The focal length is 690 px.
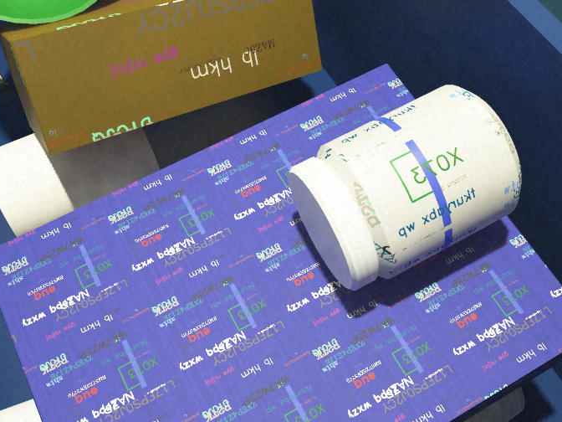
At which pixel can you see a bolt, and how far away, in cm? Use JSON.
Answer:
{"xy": [2, 84], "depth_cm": 60.3}

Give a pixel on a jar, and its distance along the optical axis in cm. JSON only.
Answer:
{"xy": [406, 185], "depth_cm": 30.9}

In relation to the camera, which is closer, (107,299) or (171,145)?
(107,299)

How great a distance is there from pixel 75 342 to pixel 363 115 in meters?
0.207

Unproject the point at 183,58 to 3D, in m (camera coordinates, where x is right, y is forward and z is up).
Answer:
(-0.063, 0.450, 0.099)

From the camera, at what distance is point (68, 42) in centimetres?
41.5

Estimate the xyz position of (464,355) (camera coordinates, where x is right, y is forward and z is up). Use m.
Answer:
(0.093, 0.344, -0.073)

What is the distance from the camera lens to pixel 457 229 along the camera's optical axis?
0.325 metres

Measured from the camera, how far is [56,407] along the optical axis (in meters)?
0.344

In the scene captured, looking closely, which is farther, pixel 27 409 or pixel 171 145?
pixel 171 145

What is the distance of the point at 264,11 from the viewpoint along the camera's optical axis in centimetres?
46.5

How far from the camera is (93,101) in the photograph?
43.3 centimetres

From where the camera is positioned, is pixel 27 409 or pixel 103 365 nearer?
pixel 103 365

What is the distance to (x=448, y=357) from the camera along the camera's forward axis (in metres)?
0.344

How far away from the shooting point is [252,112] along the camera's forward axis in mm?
595

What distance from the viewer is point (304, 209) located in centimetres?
34.9

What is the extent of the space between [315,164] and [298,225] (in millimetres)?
66

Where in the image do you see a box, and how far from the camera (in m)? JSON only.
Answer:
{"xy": [151, 62], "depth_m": 0.441}

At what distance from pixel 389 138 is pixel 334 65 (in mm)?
291

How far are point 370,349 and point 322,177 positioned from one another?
0.096 metres
